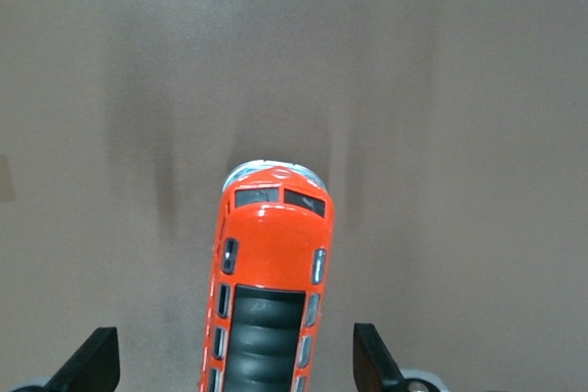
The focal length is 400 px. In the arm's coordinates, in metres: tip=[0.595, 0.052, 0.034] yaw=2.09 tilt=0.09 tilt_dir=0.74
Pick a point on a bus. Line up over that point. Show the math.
Bus: pixel (265, 306)
Spot straight below the gripper: (238, 333)
Gap right in the image ~ 0.012 m
Gap up in the image ~ 0.016 m
Image right, in the arm's axes = (cos(yaw), sin(yaw)) = (cos(2.09), sin(2.09)) = (-0.496, 0.868)
Image up, in the arm's axes = (-sin(yaw), cos(yaw)) = (-0.868, -0.496)
Move = gap right * image right + gap up * image up = 0.012 * (-0.496, 0.868) + 0.016 * (-0.868, -0.496) = (-0.020, 0.002) m
New position = tip + move = (0.595, 0.052) + (-0.020, 0.002) = (0.575, 0.054) m
Length of the move = sqrt((-0.020)**2 + 0.002**2) = 0.02010 m
Lined up already (within 0.02 m)? 0.02010 >= 0.02, so no
